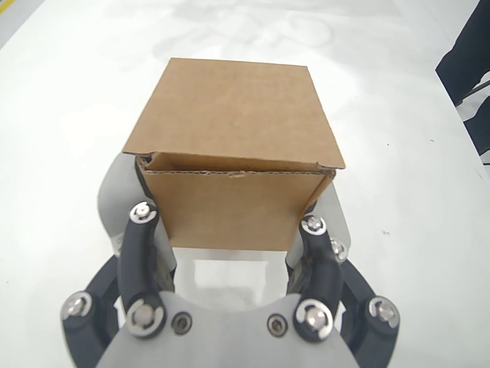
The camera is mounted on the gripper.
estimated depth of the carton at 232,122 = 9.9 centimeters.
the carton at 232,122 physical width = 8.6 centimeters.
